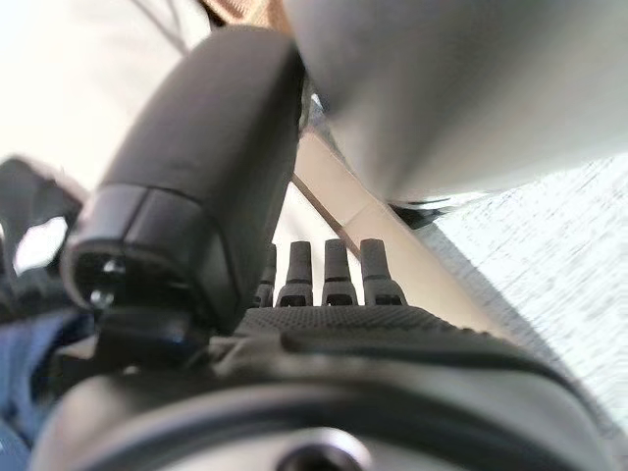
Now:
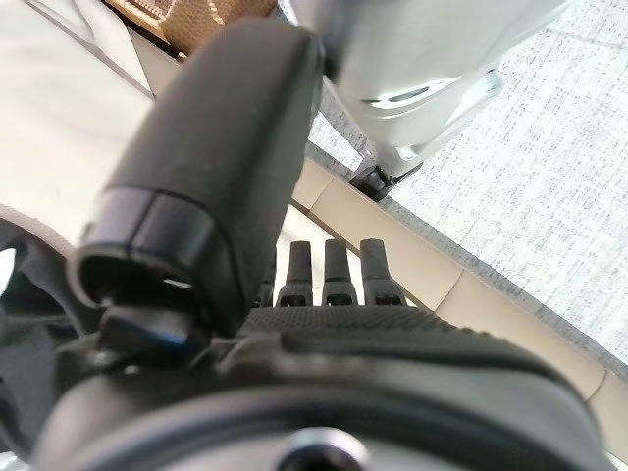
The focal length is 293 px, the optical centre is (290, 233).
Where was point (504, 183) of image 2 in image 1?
[569, 237]
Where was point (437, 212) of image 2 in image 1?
[483, 251]
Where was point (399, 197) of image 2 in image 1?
[445, 227]
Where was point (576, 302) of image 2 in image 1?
[619, 386]
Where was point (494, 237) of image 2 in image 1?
[542, 294]
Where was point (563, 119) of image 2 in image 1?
out of view
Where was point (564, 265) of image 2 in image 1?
[616, 343]
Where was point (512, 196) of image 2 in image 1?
[575, 254]
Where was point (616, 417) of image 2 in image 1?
out of view
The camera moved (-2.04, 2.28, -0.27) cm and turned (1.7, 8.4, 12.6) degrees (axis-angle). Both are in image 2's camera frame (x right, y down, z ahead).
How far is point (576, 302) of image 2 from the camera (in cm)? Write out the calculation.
Match in image 1: (619, 386)
Lens distortion: too large to triangulate
Depth ~ 55.7 cm
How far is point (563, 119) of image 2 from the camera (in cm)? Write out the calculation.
Match in image 1: out of view, so can't triangulate
Depth ~ 51.9 cm
